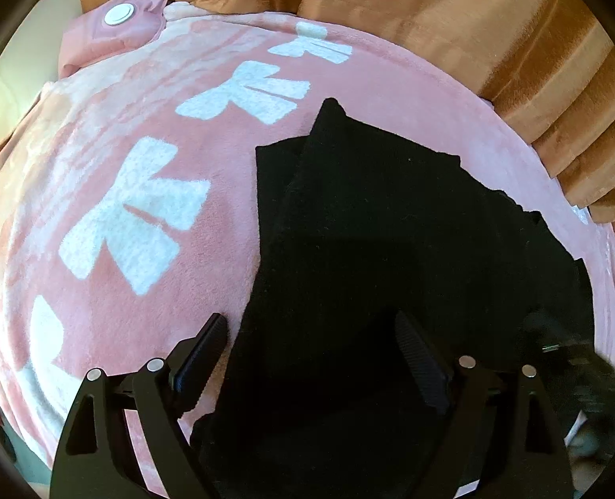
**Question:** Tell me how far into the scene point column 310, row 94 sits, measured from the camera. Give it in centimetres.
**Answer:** Somewhere near 20.8 cm.

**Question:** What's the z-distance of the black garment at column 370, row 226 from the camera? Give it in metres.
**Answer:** Somewhere near 0.142 m.

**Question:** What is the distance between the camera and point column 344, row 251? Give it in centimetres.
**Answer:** About 13.3 cm from the camera.

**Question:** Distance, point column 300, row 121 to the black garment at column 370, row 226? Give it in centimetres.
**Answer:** Roughly 11.6 cm.

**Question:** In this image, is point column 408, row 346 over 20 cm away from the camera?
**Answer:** nope

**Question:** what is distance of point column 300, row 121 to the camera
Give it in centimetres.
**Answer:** Roughly 19.0 cm.

